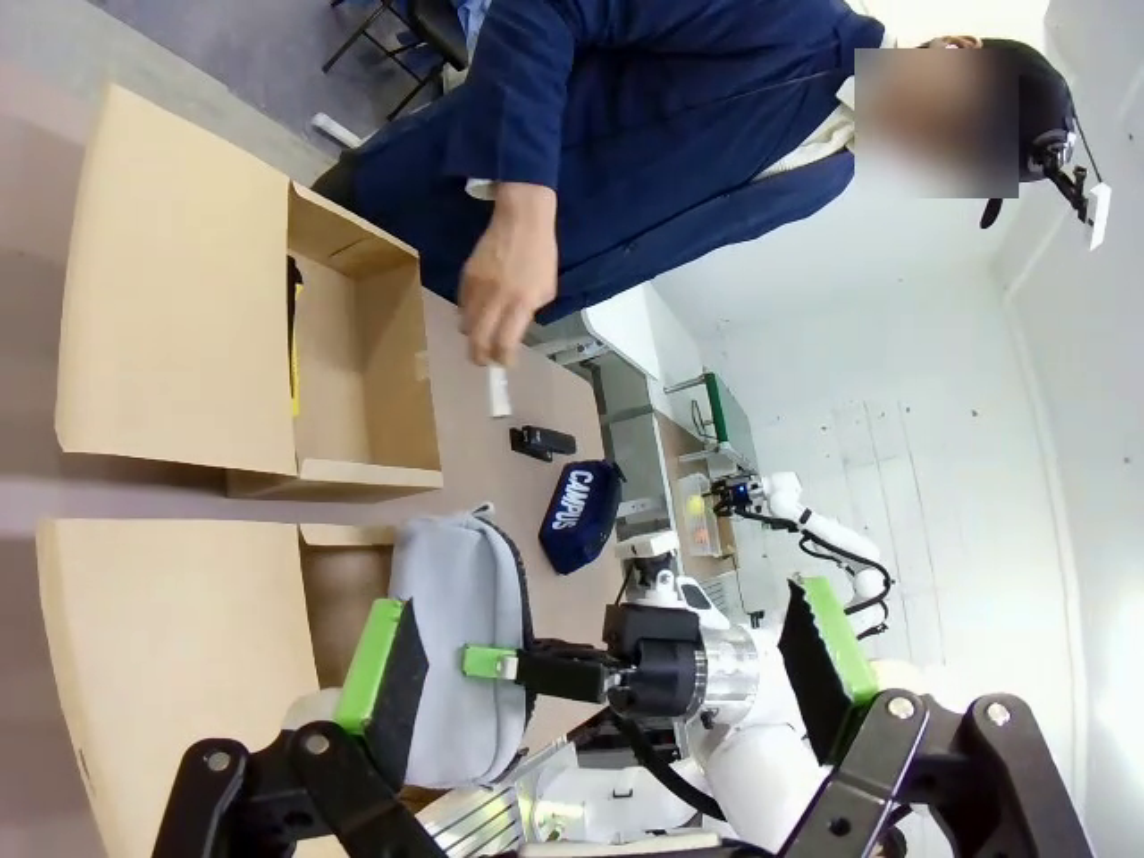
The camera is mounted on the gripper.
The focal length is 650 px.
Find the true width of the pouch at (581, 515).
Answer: 109 mm
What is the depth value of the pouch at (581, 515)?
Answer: 982 mm
